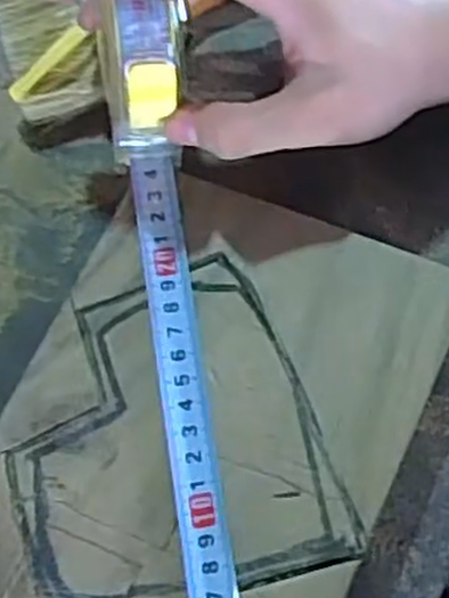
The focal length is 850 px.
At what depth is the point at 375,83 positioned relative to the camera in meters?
0.334

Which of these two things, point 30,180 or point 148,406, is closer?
point 148,406

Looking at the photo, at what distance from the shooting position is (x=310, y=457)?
0.312 metres

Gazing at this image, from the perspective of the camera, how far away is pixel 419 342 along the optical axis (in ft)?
1.073

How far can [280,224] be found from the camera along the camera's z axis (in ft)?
1.132

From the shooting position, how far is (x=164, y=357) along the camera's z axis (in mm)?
328

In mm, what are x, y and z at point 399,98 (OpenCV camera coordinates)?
(70, -80, 341)

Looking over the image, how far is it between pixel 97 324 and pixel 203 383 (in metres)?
0.049

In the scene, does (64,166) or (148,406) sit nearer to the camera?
(148,406)

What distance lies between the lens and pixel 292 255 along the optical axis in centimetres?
34.1

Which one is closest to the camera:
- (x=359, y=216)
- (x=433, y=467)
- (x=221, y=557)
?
(x=221, y=557)

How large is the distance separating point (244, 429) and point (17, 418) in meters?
0.086

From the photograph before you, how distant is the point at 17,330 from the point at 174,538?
4.48 inches

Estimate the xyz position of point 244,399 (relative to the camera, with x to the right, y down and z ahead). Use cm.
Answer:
(0.8, 3.8, 31.9)

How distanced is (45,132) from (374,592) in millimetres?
243

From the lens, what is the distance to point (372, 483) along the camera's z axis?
0.308m

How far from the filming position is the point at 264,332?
329 mm

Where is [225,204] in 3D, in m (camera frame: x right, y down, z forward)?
(0.000, -0.038, 0.349)

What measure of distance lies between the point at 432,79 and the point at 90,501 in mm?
212

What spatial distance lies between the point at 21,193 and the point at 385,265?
0.164 meters

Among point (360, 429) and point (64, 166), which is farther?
point (64, 166)

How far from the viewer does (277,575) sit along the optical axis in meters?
0.297

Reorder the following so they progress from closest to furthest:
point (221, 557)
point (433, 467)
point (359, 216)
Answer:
point (221, 557)
point (433, 467)
point (359, 216)
